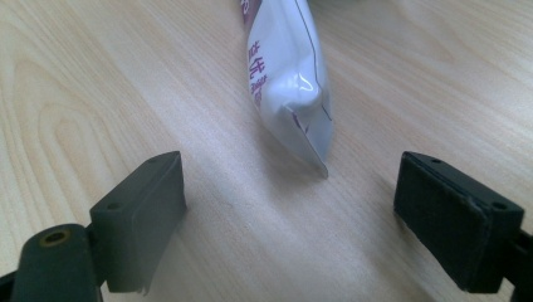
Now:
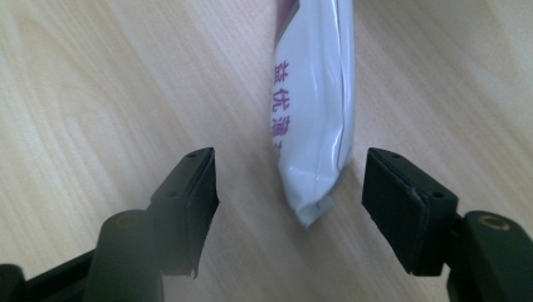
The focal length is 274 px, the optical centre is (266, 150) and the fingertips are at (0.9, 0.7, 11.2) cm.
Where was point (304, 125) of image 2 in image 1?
[279, 67]
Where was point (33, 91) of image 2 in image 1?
[13, 111]
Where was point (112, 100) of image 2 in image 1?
[94, 110]
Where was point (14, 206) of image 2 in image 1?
out of view
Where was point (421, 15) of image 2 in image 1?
[362, 29]
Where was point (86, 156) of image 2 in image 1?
[54, 165]
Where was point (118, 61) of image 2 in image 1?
[105, 80]
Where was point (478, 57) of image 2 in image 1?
[417, 49]
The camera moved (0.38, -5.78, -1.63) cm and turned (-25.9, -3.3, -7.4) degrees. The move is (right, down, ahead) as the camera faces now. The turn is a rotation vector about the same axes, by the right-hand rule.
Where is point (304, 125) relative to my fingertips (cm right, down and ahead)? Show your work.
Match in image 1: (279, 67)
Lens distortion: small
With the camera's turn undone = (279, 67) rotated by (25.9, 3.3, 7.4) degrees = (325, -99)
Disparity in y = -99 - 125 = -224 px
Pixels from centre = -99 - 150 = -249 px
Depth = (focal length · move down - pixels from centre · move ahead) / disparity = (274 · (-5.78) - (-249) · (-1.63)) / (-224) = (-1583.72 - 405.87) / (-224) = -1989.59 / (-224) = 8.9 cm
Right of the camera = (x - centre x) · depth / focal length = (304 - 266) · 8.9 / 274 = 1.2 cm
Down from the camera = (y - centre y) · depth / focal length = (125 - 150) · 8.9 / 274 = -0.8 cm
From the fingertips = (right, down, depth) - fingertips = (1.2, -0.8, 8.9) - (0.9, 0.7, 11.2) = (0.3, -1.5, -2.3) cm
Between the fingers? no
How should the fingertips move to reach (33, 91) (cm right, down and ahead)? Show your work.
Match in image 1: (13, 111)
Lens distortion: small
With the camera's turn undone = (13, 111) rotated by (25.9, 3.3, 7.4) degrees = (7, -68)
Disparity in y = -68 - 91 = -159 px
Pixels from centre = -68 - 150 = -218 px
Depth = (focal length · move down - pixels from centre · move ahead) / disparity = (274 · (-5.78) - (-218) · (-1.63)) / (-159) = (-1583.72 - 355.34) / (-159) = -1939.06 / (-159) = 12.2 cm
Right of the camera = (x - centre x) · depth / focal length = (33 - 266) · 12.2 / 274 = -10.4 cm
Down from the camera = (y - centre y) · depth / focal length = (91 - 150) · 12.2 / 274 = -2.6 cm
From the fingertips = (right, down, depth) - fingertips = (-10.4, -2.6, 12.2) - (0.9, 0.7, 11.2) = (-11.3, -3.3, 1.0) cm
Between the fingers? no
